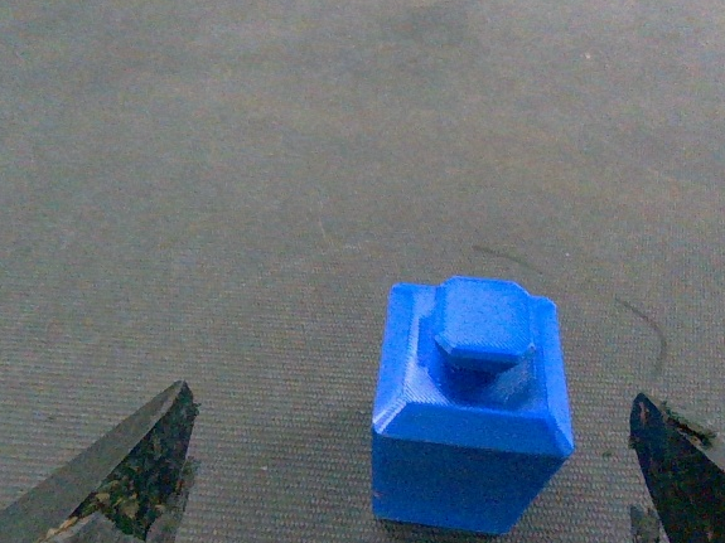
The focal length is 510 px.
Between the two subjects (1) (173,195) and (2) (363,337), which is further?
(1) (173,195)

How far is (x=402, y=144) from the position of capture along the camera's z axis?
338mm

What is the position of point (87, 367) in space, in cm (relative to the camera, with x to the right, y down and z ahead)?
(-11.6, 4.1, 21.5)

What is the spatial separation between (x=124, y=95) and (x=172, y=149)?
0.094m

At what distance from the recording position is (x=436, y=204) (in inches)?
11.43

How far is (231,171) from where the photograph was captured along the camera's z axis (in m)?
0.316

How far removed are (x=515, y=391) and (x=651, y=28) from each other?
1.740ft

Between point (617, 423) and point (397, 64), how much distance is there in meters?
0.336

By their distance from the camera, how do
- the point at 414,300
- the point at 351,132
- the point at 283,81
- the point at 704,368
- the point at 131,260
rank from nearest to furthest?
the point at 414,300 < the point at 704,368 < the point at 131,260 < the point at 351,132 < the point at 283,81

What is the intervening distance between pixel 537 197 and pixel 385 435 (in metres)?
0.225

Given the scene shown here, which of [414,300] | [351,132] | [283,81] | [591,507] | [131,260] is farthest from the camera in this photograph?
[283,81]

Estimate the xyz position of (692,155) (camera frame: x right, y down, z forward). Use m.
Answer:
(0.216, -0.076, 0.330)

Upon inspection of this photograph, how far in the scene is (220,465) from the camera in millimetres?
184

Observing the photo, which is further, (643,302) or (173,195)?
(173,195)

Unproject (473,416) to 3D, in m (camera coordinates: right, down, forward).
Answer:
(0.024, 0.032, 0.109)

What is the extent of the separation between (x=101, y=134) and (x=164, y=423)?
1.048 ft

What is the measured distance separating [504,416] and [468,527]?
2.70 inches

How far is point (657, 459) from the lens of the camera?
0.295ft

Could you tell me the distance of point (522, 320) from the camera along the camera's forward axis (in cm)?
10.6

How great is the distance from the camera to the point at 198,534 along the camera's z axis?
0.167m

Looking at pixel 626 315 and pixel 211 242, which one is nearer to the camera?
pixel 626 315

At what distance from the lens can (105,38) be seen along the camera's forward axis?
0.466 metres

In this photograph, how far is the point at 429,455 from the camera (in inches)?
4.51
